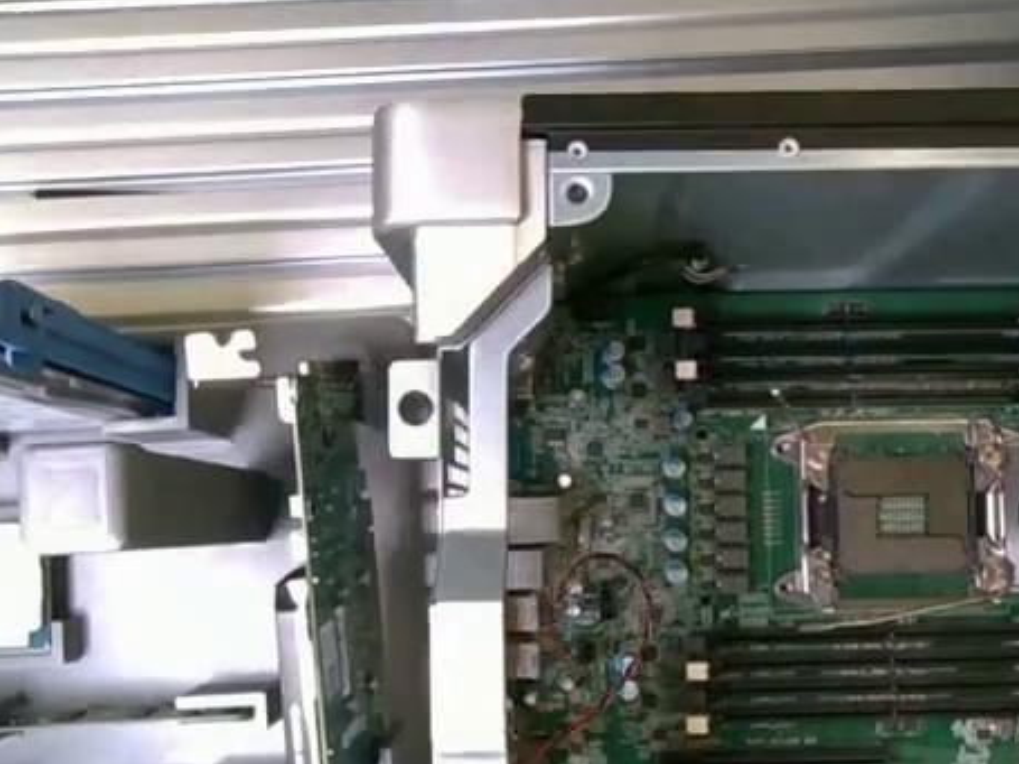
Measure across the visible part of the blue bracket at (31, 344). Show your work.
Real size ≈ 2.3 cm
Endpoints: (22, 373), (48, 299)
Size in pixels = √((48 - 22)² + (373 - 299)²) = 78 px
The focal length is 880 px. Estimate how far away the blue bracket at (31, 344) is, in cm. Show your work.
Distance = focal length · real size / size in pixels = 880 · 2.3 / 78 = 25.9 cm
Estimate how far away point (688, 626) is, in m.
0.35
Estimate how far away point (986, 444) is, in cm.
35.1
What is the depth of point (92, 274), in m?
0.38
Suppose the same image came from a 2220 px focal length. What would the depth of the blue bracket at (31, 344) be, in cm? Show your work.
Distance = focal length · real size / size in pixels = 2220 · 2.3 / 78 = 65.5 cm
